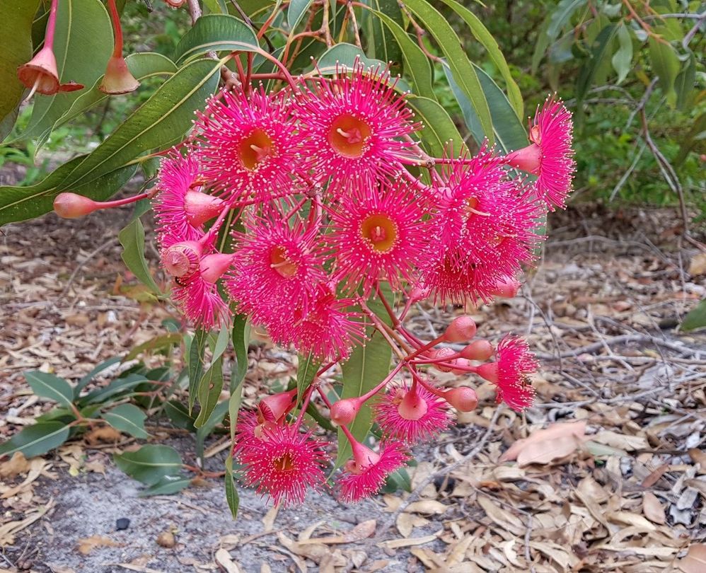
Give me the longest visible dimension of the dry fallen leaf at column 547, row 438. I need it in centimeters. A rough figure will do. 8
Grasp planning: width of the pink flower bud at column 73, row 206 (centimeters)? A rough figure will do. 1
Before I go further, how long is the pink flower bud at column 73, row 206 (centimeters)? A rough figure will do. 2
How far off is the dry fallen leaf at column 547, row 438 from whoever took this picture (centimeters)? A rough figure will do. 82
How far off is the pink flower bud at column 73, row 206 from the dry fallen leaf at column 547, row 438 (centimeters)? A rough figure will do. 50
